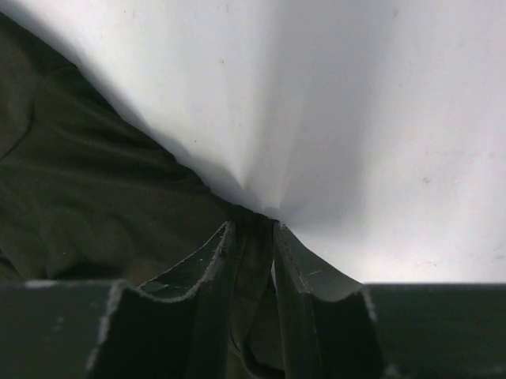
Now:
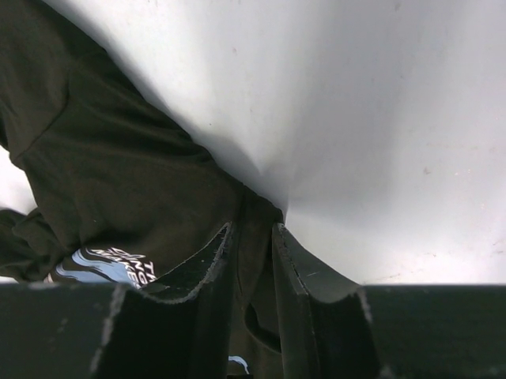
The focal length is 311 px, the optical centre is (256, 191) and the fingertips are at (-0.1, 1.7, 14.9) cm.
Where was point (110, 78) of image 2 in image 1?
[83, 96]
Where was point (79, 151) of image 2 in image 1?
[45, 177]
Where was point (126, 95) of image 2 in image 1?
[102, 114]
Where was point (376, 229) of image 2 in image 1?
[374, 240]
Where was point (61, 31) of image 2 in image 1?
[25, 47]
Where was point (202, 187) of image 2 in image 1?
[190, 210]
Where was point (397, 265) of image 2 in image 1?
[396, 275]
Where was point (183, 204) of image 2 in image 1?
[167, 229]
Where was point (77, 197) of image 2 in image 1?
[43, 228]
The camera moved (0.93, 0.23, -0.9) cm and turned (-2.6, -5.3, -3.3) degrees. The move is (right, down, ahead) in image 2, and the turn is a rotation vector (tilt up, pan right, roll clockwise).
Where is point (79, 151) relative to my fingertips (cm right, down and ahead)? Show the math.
Match in image 1: (45, 177)
Lens distortion: small
Without the rotation = (45, 177) rotated by (2.6, 5.3, 3.3) degrees = (85, 153)
Parallax in x = 85 − 79 = 6 px, too small to triangulate
Estimated depth ≈ 19.0 cm
Right of the camera ≈ -11.0 cm
Down from the camera ≈ -2.5 cm
Offset = (right, down, depth) − fingertips = (-11.0, -2.5, 19.0) − (-0.1, 1.7, 14.9) = (-10.9, -4.2, 4.1) cm
Between the fingers? no
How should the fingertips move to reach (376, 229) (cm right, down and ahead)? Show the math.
Match in image 1: (374, 240)
Lens distortion: small
Without the rotation = (374, 240) rotated by (2.6, 5.3, 3.3) degrees = (404, 235)
Parallax in x = 404 − 376 = 28 px
Pixels from centre = 404 − 256 = 148 px
Depth = (focal length × move right − pixels from centre × move ahead) / parallax = (311 × 0.93 − 148 × (-0.9)) / 28 = (289.23 − (-133.2)) / 28 = 422.43 / 28 = 15.1 cm
Right of the camera = (x − centre x) × depth / focal length = (376 − 256) × 15.1 / 311 = 5.8 cm
Down from the camera = (y − centre y) × depth / focal length = (229 − 191) × 15.1 / 311 = 1.8 cm
Offset = (right, down, depth) − fingertips = (5.8, 1.8, 15.1) − (-0.1, 1.7, 14.9) = (5.9, 0.1, 0.2) cm
Between the fingers? no
